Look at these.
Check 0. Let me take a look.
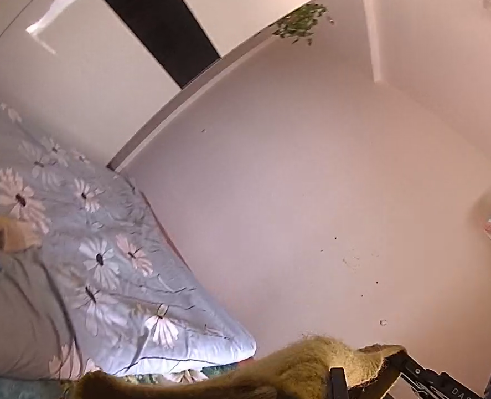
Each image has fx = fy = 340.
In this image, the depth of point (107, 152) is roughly 191 cm.
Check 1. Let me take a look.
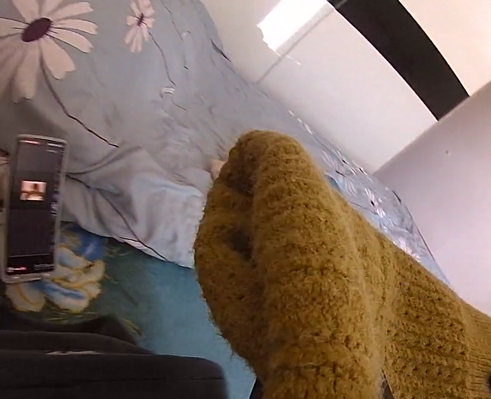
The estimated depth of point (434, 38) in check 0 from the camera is 172 cm.
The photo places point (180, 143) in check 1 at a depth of 82 cm.
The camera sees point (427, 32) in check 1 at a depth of 152 cm.
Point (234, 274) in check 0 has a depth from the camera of 254 cm.
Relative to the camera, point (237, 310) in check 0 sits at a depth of 241 cm.
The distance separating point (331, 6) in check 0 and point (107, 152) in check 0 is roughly 200 cm.
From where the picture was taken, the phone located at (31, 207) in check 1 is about 36 cm away.
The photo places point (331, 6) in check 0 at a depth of 243 cm.
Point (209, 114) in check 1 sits 101 cm from the camera.
